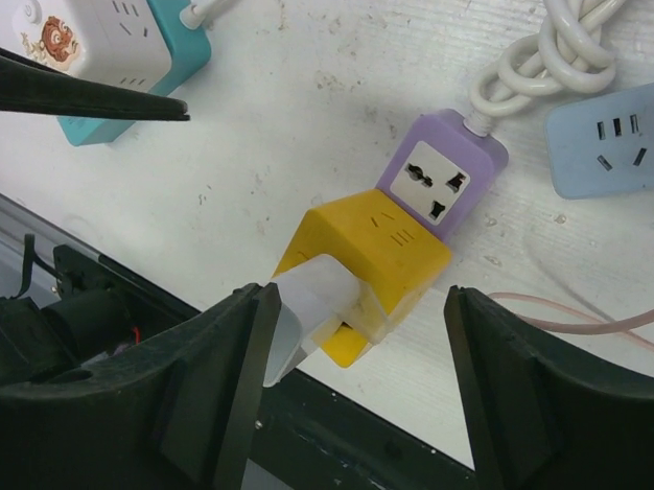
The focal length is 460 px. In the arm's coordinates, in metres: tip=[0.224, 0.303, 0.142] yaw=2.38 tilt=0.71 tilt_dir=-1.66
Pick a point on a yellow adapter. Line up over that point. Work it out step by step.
Yellow adapter: pixel (378, 250)
Going straight down, the gripper lands at: (456, 214)
Error right in the picture ≈ -0.021 m
Error up in the picture ≈ -0.007 m
Picture right, in the arm's axes = (cos(yaw), sin(yaw)) = (cos(2.38), sin(2.38)) = (-0.724, 0.690)
Picture up, in the arm's axes = (-sin(yaw), cos(yaw)) = (-0.690, -0.724)
Move = error right · picture right + error up · picture up = -0.021 · (-0.724, 0.690) + (-0.007) · (-0.690, -0.724) = (0.020, -0.009) m
Goal = tip + move = (0.224, 0.303) + (0.020, -0.009) = (0.244, 0.294) m
Length of the move = √(0.020² + (-0.009)²) = 0.022 m
Lined up before the move (within 0.02 m)? 0.022 ≥ 0.02, so no
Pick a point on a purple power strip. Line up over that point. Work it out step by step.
Purple power strip: pixel (441, 178)
Going straight down, the gripper lands at: (456, 214)
Error right in the picture ≈ -0.009 m
Error up in the picture ≈ 0.018 m
Picture right, in the arm's axes = (cos(yaw), sin(yaw)) = (cos(2.38), sin(2.38)) = (-0.724, 0.690)
Picture up, in the arm's axes = (-sin(yaw), cos(yaw)) = (-0.690, -0.724)
Move = error right · picture right + error up · picture up = -0.009 · (-0.724, 0.690) + 0.018 · (-0.690, -0.724) = (-0.006, -0.019) m
Goal = tip + move = (0.224, 0.303) + (-0.006, -0.019) = (0.218, 0.284) m
Length of the move = √((-0.006)² + (-0.019)²) = 0.01992 m
Lined up before the move (within 0.02 m)? 0.01992 < 0.02, so yes
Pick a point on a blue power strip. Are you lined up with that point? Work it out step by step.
Blue power strip: pixel (608, 145)
Going straight down, the gripper lands at: (456, 214)
Error right in the picture ≈ 0.065 m
Error up in the picture ≈ 0.039 m
Picture right, in the arm's axes = (cos(yaw), sin(yaw)) = (cos(2.38), sin(2.38)) = (-0.724, 0.690)
Picture up, in the arm's axes = (-sin(yaw), cos(yaw)) = (-0.690, -0.724)
Move = error right · picture right + error up · picture up = 0.065 · (-0.724, 0.690) + 0.039 · (-0.690, -0.724) = (-0.074, 0.017) m
Goal = tip + move = (0.224, 0.303) + (-0.074, 0.017) = (0.150, 0.320) m
Length of the move = √((-0.074)² + 0.017²) = 0.076 m
Lined up (within 0.02 m)? 0.076 ≥ 0.02, so no
